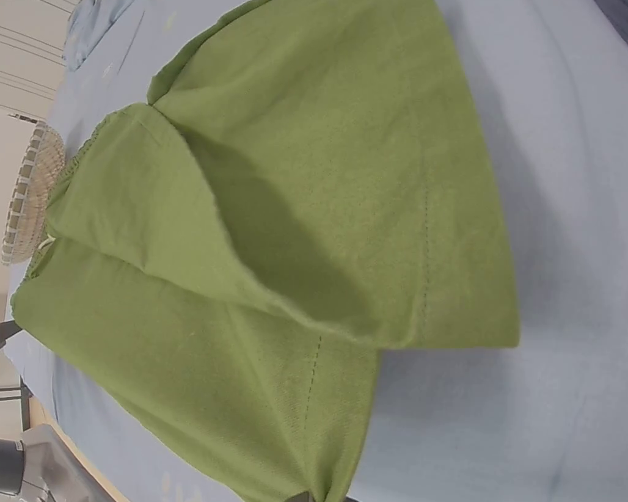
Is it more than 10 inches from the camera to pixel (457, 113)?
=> no
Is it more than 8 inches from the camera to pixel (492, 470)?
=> no
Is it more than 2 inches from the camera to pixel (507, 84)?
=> yes
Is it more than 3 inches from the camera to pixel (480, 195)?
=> yes
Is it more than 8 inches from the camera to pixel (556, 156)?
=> no
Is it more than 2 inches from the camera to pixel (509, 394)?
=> yes
